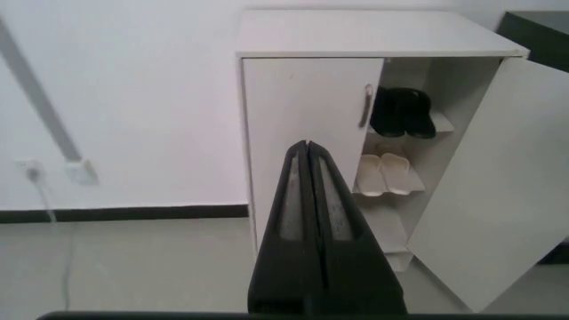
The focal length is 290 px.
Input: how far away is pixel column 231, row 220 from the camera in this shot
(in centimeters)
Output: Estimated at 103.9 cm.
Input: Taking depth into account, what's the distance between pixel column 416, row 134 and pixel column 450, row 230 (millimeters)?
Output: It comes to 260 mm.
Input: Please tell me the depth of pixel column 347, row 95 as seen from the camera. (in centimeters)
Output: I'd say 48.3 cm.
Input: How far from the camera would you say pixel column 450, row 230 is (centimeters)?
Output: It's about 68.3 cm away.
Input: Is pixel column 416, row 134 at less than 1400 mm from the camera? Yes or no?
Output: yes
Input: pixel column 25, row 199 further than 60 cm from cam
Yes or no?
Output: yes
